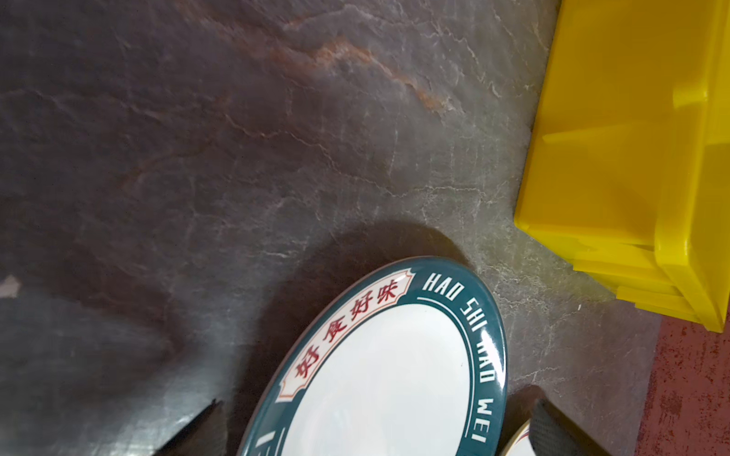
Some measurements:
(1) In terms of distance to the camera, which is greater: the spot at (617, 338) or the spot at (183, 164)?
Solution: spot at (617, 338)
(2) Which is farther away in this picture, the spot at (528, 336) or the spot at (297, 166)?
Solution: spot at (528, 336)
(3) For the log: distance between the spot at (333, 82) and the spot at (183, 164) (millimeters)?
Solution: 69
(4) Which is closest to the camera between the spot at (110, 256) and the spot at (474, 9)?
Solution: spot at (110, 256)
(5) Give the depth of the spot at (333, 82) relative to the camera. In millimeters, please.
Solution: 139
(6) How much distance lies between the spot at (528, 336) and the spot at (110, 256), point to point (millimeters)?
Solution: 288
